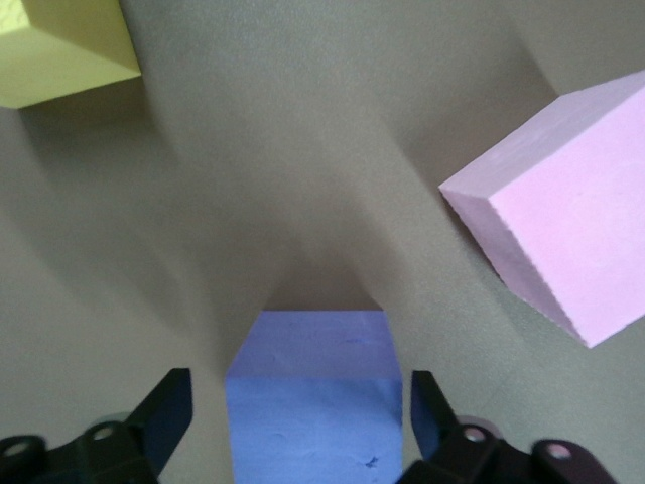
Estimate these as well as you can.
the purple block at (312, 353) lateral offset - right: 6 mm
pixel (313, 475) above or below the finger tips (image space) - below
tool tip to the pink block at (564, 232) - 116 mm
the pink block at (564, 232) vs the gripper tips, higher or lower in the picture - higher
